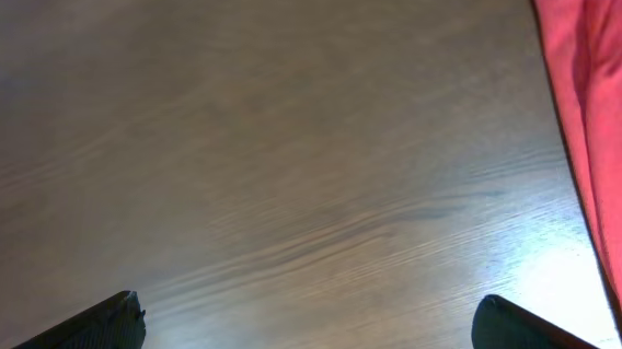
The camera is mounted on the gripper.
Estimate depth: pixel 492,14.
I'd say 10.7 inches.
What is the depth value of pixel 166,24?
Pixel 166,24 sits about 12.1 inches away.
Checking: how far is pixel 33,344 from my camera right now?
It's 2.5 inches away.
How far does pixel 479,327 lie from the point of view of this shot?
Around 3.7 inches.
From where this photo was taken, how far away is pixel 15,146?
Approximately 13.7 inches.
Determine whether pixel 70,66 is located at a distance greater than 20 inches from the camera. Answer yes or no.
No
